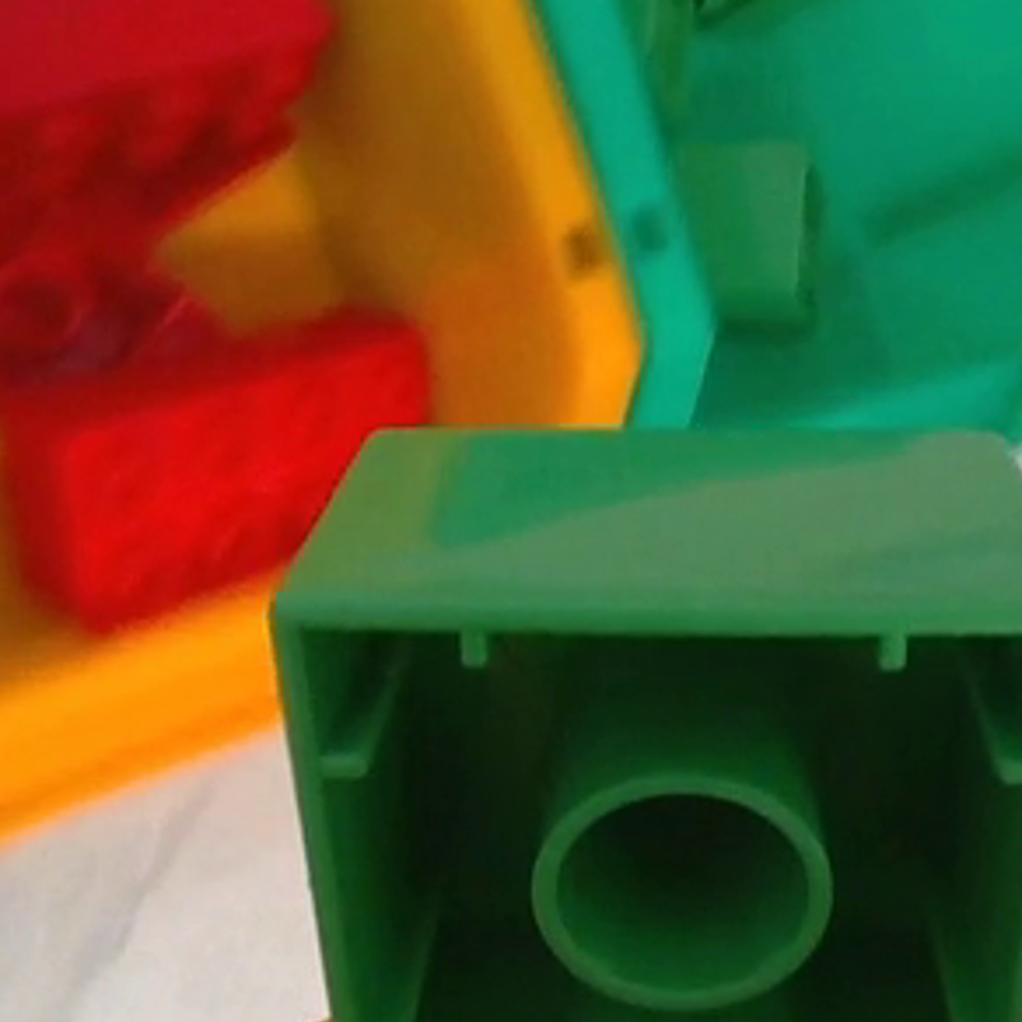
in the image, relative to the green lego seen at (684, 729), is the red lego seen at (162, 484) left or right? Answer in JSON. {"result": "left"}
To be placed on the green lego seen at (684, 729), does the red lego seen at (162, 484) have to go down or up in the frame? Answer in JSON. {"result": "down"}
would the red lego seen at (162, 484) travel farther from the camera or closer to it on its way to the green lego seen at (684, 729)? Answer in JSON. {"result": "closer"}
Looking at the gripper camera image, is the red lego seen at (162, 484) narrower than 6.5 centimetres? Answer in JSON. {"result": true}
